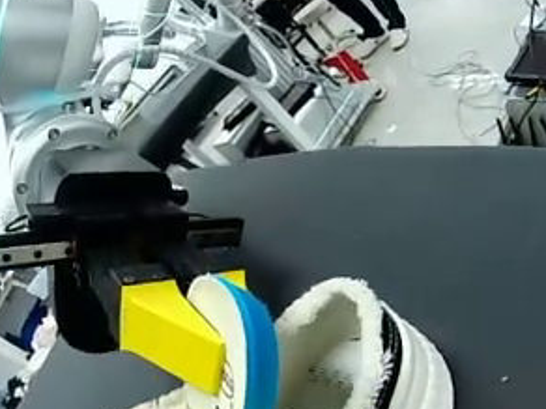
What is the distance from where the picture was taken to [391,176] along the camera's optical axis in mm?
242

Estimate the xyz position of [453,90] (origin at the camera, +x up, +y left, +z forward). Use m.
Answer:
(0.547, -0.811, 1.621)

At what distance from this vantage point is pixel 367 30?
8.029 feet

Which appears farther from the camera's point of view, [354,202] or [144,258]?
[354,202]

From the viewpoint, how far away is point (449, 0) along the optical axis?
7.523 ft

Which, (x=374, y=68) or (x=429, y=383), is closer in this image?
(x=429, y=383)

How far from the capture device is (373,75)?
2.245 metres

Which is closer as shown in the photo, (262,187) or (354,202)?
(354,202)

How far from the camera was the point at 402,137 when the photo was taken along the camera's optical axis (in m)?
1.650

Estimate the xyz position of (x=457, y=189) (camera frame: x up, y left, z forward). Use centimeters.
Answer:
(1.1, -9.9, 19.7)

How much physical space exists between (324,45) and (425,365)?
318.4 centimetres

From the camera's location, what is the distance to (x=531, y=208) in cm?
15.6

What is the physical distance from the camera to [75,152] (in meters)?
0.234

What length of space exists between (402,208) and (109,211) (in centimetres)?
15.7

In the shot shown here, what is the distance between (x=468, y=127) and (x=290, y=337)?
151.6 centimetres

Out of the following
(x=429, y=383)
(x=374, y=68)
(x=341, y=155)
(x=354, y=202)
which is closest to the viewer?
(x=429, y=383)

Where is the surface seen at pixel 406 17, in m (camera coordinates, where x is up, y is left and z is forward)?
(1.384, -0.955, 2.524)

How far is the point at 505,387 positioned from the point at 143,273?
148mm

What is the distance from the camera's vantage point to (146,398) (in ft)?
0.866

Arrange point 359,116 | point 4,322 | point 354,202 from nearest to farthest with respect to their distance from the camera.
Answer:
point 354,202 → point 359,116 → point 4,322

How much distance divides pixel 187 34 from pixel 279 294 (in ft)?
6.828

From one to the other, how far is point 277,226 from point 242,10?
1.716m

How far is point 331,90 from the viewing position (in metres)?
1.812
